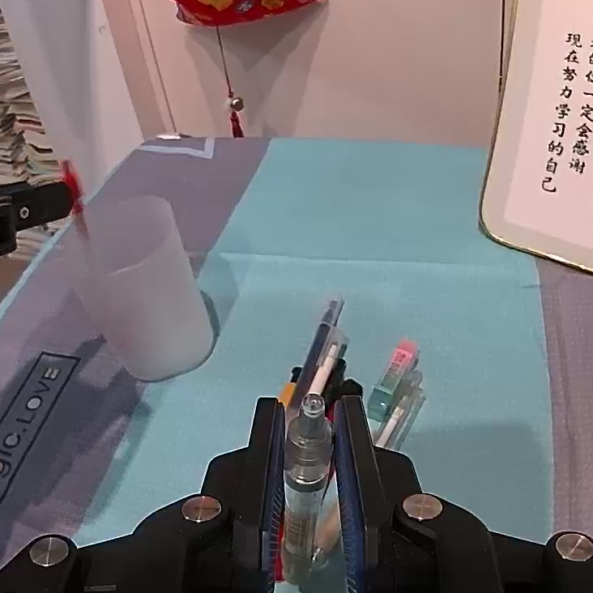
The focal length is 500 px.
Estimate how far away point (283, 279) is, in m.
0.368
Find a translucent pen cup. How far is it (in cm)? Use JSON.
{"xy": [142, 297], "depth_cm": 26.5}
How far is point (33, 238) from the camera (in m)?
1.231
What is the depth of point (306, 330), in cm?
33.1
